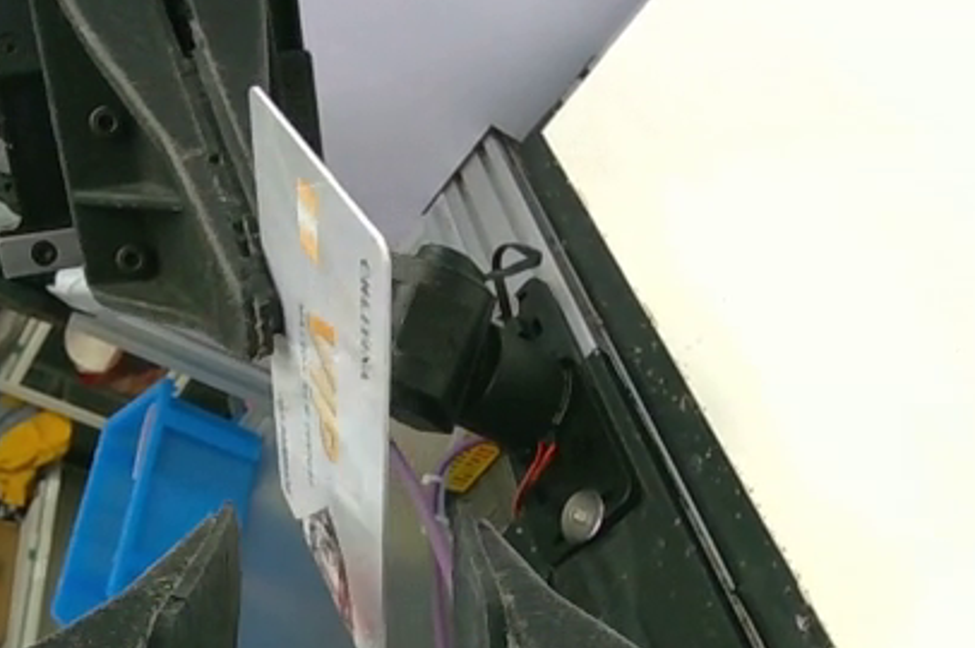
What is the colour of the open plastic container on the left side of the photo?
Bright blue.
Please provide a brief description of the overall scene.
The photo shows a cluttered workspace viewed from close to a gripper, whose dark, pointed fingers appear at the bottom edge. A thin, pale card with printed lettering stands upright near the centre, beside black mechanical parts. An open container and other items are visible in the background on the left, while a bright, pale area fills the right side.
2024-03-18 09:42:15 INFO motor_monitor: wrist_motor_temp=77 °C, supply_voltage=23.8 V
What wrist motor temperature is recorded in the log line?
The recorded wrist motor temperature is 77 °C.
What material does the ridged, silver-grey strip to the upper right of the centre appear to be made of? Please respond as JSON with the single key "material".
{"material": "metal"}
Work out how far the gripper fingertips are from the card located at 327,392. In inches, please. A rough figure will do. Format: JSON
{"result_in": 1}
